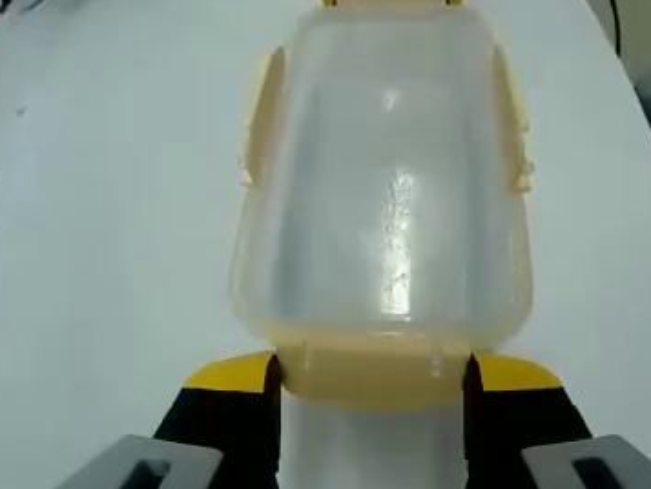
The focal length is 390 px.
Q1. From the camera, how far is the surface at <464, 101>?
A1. It's 206 mm away.

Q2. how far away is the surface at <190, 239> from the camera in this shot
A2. It's about 230 mm away.

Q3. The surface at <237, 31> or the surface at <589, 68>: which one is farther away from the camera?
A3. It's the surface at <237, 31>.

